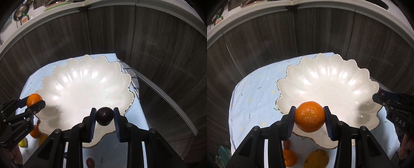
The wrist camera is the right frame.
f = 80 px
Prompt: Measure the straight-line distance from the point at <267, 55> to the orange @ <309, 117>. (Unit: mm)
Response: I get 468 mm.

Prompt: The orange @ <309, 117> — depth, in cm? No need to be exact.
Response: The camera is 9 cm from the orange @ <309, 117>.

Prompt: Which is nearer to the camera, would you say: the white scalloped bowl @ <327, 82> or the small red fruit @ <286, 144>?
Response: The small red fruit is in front.

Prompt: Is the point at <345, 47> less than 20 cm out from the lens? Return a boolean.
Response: false

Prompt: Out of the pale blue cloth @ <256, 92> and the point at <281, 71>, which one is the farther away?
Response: The point at <281, 71> is deeper.

